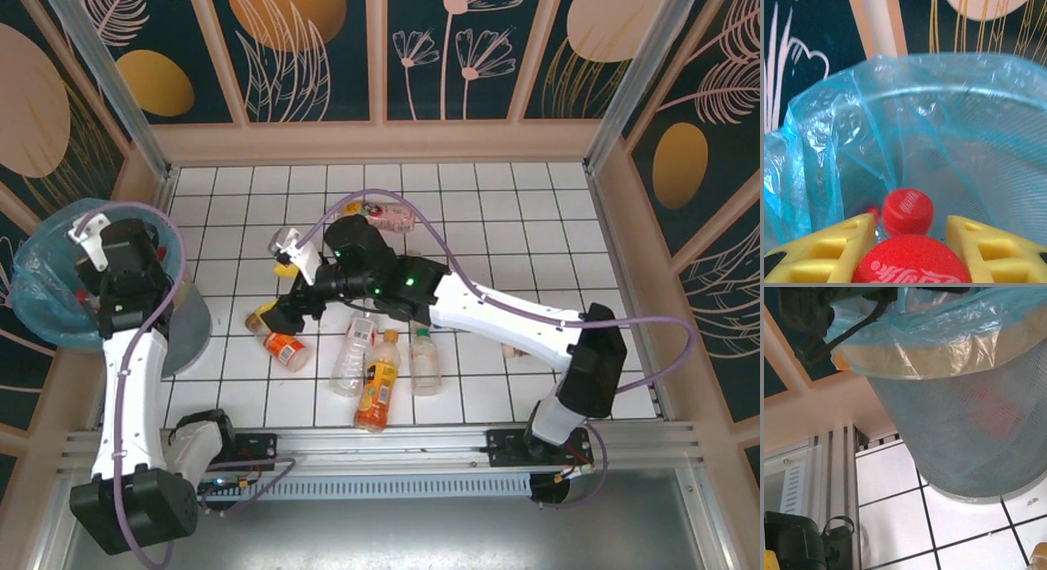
From where the picture was taken, the point at (851,545) is about 44.7 centimetres away.
Checking the point at (878,311) against the point at (861,523), the farther from the camera turns out to be the point at (861,523).
From the lens, the point at (1021,445) is about 35.3 centimetres away.
